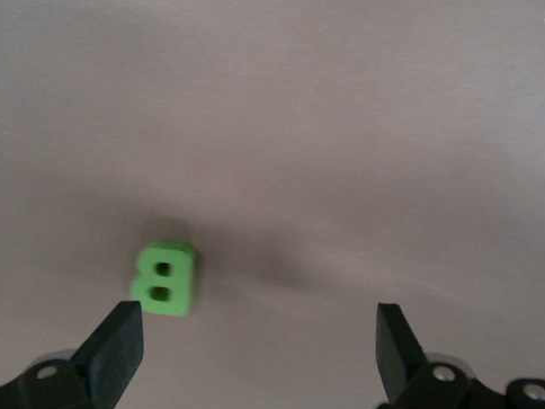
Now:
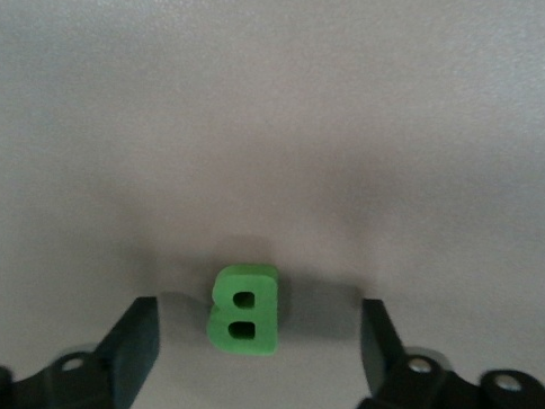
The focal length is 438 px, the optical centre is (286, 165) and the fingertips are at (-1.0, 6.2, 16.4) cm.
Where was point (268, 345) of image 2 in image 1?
[181, 307]
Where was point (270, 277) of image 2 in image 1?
[187, 253]
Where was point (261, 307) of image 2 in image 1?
[178, 276]
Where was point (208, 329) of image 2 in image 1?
[131, 290]
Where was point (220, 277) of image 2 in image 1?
[145, 249]
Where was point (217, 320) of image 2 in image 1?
[139, 283]
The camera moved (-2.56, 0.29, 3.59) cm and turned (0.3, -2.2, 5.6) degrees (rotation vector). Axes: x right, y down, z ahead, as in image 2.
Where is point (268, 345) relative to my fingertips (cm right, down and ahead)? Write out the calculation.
Match in image 1: (181, 307)
Lens distortion: small
Without the rotation = (181, 307) rotated by (-0.3, 2.2, -5.6) degrees = (213, 317)
Parallax in x = 213 − 268 = -55 px
Pixels from centre = 213 − 286 = -73 px
Depth = (focal length × move right − pixels from centre × move ahead) / parallax = (438 × (-2.56) − (-73) × 3.59) / (-55) = (-1121.28 − (-262.07)) / (-55) = -859.21 / (-55) = 15.6 cm
Right of the camera = (x − centre x) × depth / focal length = (268 − 286) × 15.6 / 438 = -0.6 cm
Down from the camera = (y − centre y) × depth / focal length = (345 − 165) × 15.6 / 438 = 6.4 cm
From the fingertips = (right, down, depth) − fingertips = (-0.6, 6.4, 15.6) − (-1.0, 6.2, 16.4) = (0.4, 0.2, -0.8) cm
Would closing now pinch that exact spot? yes
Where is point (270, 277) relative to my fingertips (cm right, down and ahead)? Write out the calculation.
Match in image 1: (187, 253)
Lens distortion: small
Without the rotation = (187, 253) rotated by (-0.3, 2.2, -5.6) degrees = (213, 263)
Parallax in x = 213 − 270 = -57 px
Pixels from centre = 213 − 286 = -73 px
Depth = (focal length × move right − pixels from centre × move ahead) / parallax = (438 × (-2.56) − (-73) × 3.59) / (-57) = (-1121.28 − (-262.07)) / (-57) = -859.21 / (-57) = 15.1 cm
Right of the camera = (x − centre x) × depth / focal length = (270 − 286) × 15.1 / 438 = -0.6 cm
Down from the camera = (y − centre y) × depth / focal length = (277 − 165) × 15.1 / 438 = 3.9 cm
From the fingertips = (right, down, depth) − fingertips = (-0.6, 3.9, 15.1) − (-1.0, 6.2, 16.4) = (0.4, -2.3, -1.3) cm
Would closing now pinch that exact spot? no
